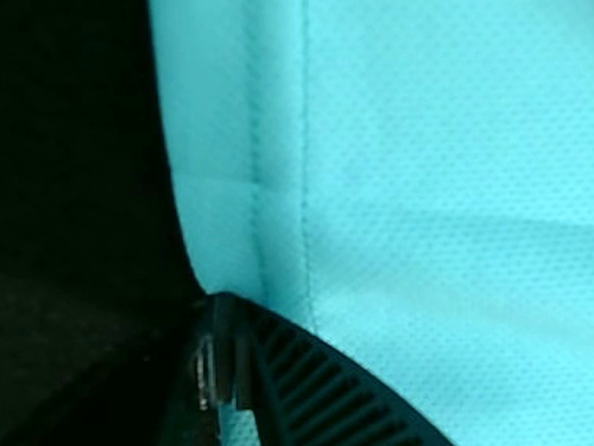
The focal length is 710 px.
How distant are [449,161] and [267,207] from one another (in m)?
0.035

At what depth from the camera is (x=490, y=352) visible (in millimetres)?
140

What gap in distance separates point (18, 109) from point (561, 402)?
118mm

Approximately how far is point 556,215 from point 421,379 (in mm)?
41

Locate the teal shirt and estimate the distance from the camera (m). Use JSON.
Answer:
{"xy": [514, 161], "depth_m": 0.131}

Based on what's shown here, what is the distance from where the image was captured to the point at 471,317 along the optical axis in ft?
0.452

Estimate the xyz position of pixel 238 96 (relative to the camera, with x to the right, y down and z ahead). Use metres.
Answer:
(-0.010, -0.022, 0.125)

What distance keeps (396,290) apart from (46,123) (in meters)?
0.071

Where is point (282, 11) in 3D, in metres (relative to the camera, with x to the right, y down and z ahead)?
(-0.002, -0.035, 0.119)

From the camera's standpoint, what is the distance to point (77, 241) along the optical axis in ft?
0.438

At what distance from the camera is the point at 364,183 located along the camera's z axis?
129 mm

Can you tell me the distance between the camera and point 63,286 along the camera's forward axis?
0.136 m

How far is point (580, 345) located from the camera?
0.141m

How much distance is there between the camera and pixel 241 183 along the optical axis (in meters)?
0.131

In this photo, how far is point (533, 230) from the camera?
13.3 centimetres
